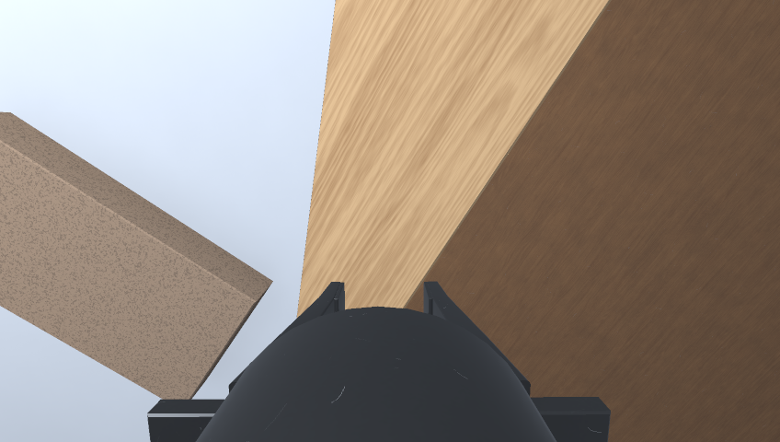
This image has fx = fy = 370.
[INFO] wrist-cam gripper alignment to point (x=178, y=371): Left: 14 centimetres, down: 7 centimetres
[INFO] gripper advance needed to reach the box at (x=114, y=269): 6 centimetres
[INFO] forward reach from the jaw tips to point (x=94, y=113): 8 centimetres
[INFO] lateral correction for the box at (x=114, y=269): Left
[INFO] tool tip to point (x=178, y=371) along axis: 6 centimetres
